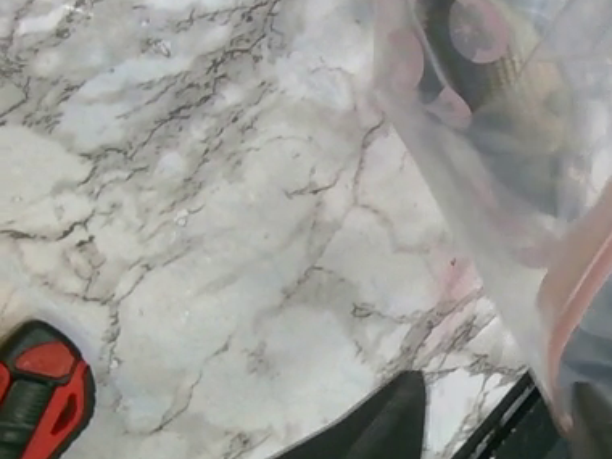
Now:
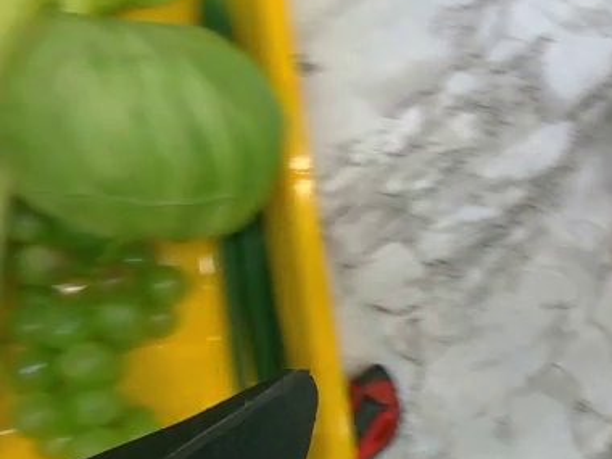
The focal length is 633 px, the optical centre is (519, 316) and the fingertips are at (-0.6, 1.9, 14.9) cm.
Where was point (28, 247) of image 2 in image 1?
out of view
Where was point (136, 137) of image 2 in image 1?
out of view
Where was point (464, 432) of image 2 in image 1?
[203, 377]
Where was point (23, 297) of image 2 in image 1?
out of view
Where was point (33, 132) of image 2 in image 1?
out of view
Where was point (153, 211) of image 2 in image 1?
out of view
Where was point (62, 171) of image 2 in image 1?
out of view
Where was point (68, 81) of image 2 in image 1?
out of view
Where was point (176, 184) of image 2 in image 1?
out of view
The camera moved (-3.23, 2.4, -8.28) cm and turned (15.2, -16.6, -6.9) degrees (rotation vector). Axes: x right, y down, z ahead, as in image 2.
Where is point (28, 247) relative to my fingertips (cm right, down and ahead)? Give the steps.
Match in image 1: out of view, so can't triangulate
Depth by eye ~ 25.5 cm
Right of the camera ~ -20.1 cm
Down from the camera ~ -2.9 cm
From the fingertips = (right, down, depth) - fingertips = (-20.1, -2.9, 25.5) - (-0.6, 1.9, 14.9) = (-19.5, -4.8, 10.6) cm
Is that point where the fingertips would close? no
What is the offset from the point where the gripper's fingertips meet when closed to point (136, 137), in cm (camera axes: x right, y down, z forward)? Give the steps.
Match in image 1: out of view, so can't triangulate
Depth by eye ~ 21.2 cm
Right of the camera ~ -13.0 cm
Down from the camera ~ -6.1 cm
From the fingertips = (right, down, depth) - fingertips = (-13.0, -6.1, 21.2) - (-0.6, 1.9, 14.9) = (-12.4, -8.0, 6.3) cm
Is that point where the fingertips would close? no
